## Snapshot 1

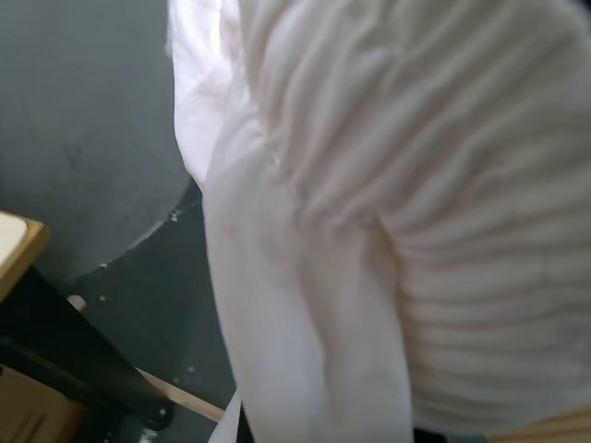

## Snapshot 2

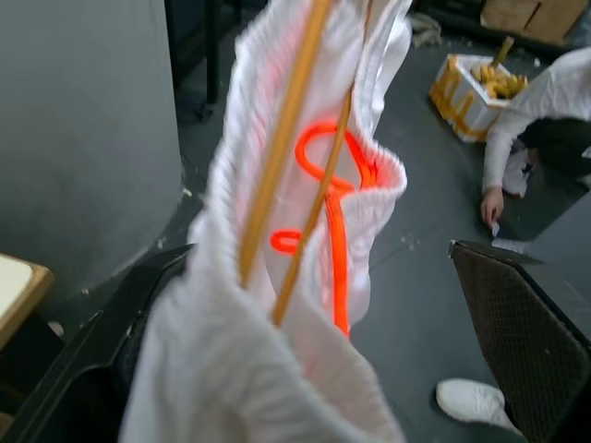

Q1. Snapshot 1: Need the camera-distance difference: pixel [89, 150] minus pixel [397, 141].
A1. The gap is 75 centimetres.

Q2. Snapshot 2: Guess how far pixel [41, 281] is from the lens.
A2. Close to 31 centimetres.

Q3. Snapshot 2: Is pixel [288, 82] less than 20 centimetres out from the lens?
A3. yes

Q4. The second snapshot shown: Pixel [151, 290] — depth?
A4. 7 centimetres.

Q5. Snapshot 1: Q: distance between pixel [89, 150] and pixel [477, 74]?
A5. 93 centimetres or so.

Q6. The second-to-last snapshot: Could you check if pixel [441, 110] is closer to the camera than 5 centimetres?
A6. no

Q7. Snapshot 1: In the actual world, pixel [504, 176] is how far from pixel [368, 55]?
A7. 5 centimetres or so.

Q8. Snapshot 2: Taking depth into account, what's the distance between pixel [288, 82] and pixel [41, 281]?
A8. Straight line: 33 centimetres.

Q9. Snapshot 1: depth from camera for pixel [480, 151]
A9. 10 centimetres or so.

